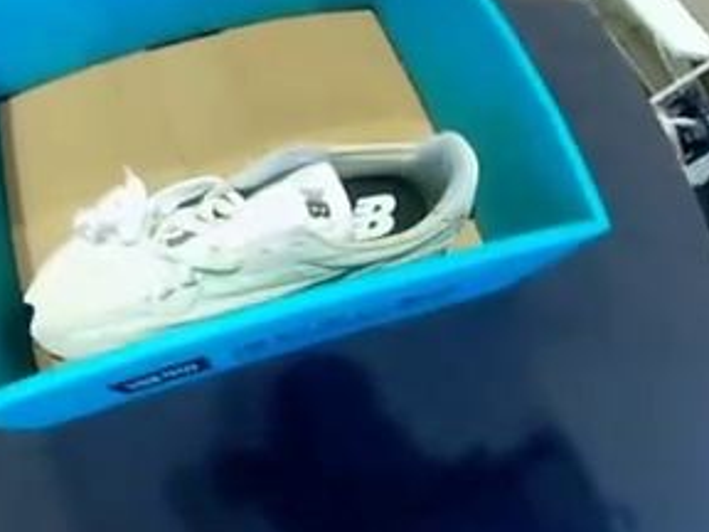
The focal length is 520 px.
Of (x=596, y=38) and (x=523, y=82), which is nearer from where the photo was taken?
(x=523, y=82)

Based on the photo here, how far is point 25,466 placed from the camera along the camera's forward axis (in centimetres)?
29.4

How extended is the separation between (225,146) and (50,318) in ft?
0.632

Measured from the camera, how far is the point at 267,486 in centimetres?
32.7

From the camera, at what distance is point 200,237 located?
0.278m

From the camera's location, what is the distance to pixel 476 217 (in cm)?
41.7

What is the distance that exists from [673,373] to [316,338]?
354 millimetres

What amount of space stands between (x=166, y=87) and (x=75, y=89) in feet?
0.265

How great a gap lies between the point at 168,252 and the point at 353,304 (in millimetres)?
105

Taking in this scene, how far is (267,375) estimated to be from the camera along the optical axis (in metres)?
0.351

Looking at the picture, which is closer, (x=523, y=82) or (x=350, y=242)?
(x=350, y=242)

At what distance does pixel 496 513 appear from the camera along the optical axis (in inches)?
13.96

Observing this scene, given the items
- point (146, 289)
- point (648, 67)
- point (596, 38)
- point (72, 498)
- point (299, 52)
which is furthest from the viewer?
point (648, 67)

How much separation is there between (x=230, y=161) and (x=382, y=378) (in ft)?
0.661

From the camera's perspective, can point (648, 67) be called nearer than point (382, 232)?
No

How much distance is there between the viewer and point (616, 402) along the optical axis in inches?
15.96

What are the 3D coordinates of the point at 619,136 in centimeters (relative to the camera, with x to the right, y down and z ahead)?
(28.6, -15.5, 50.2)

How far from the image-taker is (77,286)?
0.900 ft

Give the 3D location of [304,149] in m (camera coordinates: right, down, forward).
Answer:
(-0.027, -0.069, 0.296)

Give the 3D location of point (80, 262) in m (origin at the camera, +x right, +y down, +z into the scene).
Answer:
(-0.160, -0.009, 0.278)

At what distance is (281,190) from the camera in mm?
289

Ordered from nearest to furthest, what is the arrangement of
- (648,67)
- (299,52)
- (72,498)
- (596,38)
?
(72,498), (299,52), (596,38), (648,67)

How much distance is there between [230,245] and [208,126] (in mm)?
165
